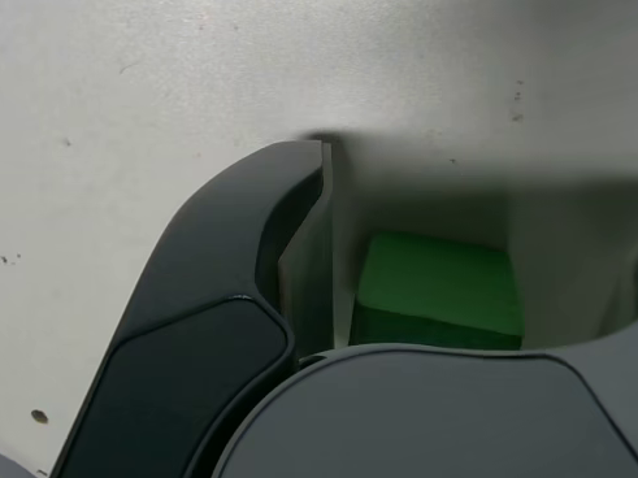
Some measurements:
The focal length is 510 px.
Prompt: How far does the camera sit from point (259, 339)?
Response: 2.8 inches

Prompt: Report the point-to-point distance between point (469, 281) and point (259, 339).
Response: 3.0 inches

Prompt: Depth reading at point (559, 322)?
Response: 6.0 inches

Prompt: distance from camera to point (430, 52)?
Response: 4.8 inches

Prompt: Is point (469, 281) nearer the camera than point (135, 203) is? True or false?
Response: true

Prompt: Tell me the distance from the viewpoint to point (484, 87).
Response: 4.9 inches

